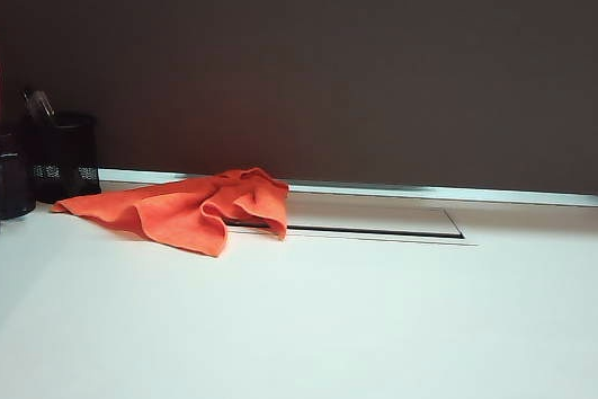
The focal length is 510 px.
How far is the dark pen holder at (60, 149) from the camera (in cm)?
65.7
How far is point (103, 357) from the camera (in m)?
0.383
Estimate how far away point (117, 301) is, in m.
0.455
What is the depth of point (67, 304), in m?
0.445
